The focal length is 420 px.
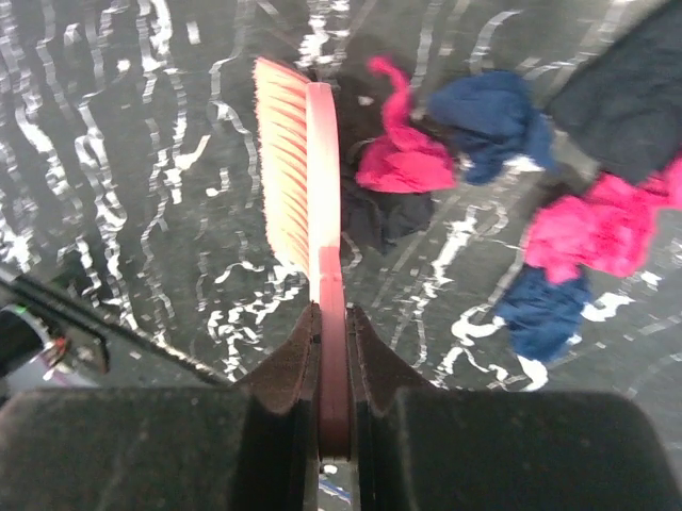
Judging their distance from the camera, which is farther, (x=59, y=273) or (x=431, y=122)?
(x=59, y=273)

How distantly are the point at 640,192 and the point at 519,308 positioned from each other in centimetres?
8.1

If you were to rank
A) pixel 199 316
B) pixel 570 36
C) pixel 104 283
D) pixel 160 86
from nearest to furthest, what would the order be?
pixel 570 36, pixel 160 86, pixel 199 316, pixel 104 283

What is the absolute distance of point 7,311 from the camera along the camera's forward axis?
45.2 cm

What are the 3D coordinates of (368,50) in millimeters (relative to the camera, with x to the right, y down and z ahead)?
(12, -98, 195)

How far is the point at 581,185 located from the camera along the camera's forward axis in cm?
19.1

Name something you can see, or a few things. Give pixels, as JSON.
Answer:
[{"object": "brush", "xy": [301, 170]}]

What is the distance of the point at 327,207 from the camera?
0.130 meters

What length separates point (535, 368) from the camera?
10.11 inches

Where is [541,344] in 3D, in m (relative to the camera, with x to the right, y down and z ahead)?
(0.108, 0.046, 0.224)

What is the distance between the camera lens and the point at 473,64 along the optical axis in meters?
0.182

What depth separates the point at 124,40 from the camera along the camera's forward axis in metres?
0.241

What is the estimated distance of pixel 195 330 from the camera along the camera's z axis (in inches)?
14.73

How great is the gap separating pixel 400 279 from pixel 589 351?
11.5 centimetres

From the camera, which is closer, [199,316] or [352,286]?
[352,286]

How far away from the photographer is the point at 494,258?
0.227 meters

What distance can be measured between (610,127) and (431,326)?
148mm

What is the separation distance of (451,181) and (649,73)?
0.085m
